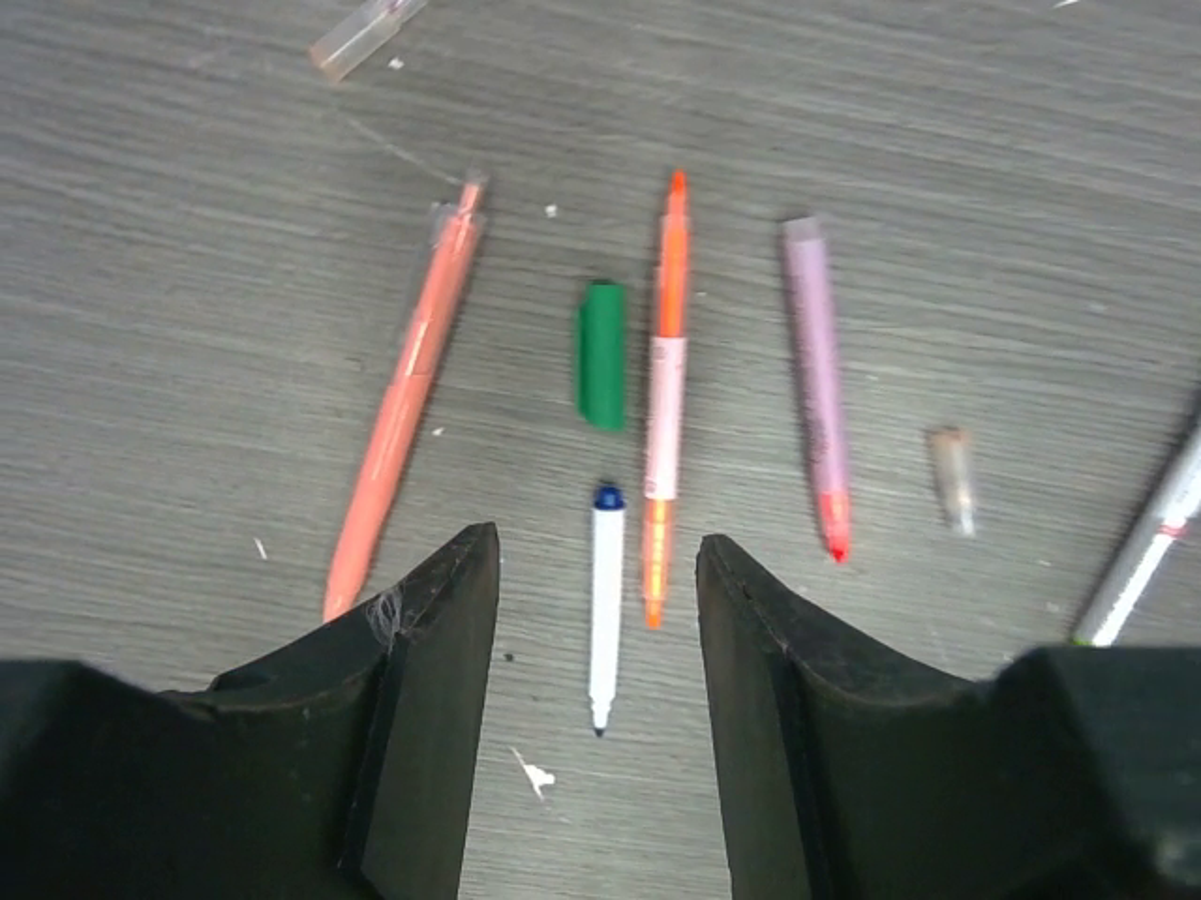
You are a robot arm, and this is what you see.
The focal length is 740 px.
- Told to pick the object farther right in the photo, which should the robot choose: the small pale cap at 956,479 or the orange pen at 661,394?
= the small pale cap
- If the pink pen at 817,385 and the salmon pen at 398,441 swapped places, which one would move leftward in the picture, the pink pen at 817,385 or the salmon pen at 398,441?
= the pink pen
- For a narrow frame that holds only half the photo, left or right, which half should go in so the salmon pen at 398,441 is included?
= left
- If this picture were rotated 180 degrees, would the pink pen at 817,385 end up to the right or left of the green cap at 601,355?
= left
- If this photo were mirrored left-to-right, would the orange pen at 661,394 then appear to the right of the small pale cap at 956,479?
= yes
